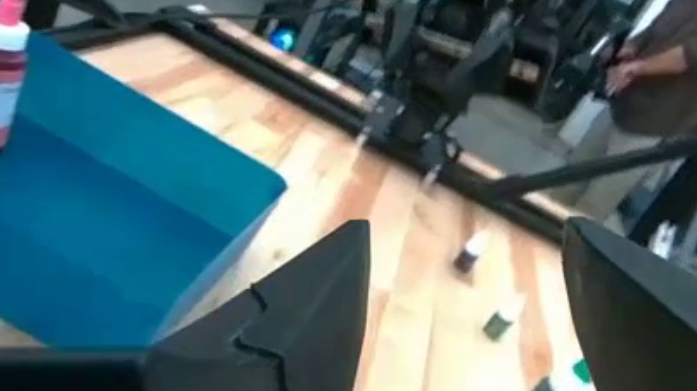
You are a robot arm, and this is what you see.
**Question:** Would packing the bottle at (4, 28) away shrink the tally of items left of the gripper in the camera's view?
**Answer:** yes

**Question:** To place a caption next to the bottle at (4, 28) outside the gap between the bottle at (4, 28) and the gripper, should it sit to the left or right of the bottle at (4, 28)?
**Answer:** left

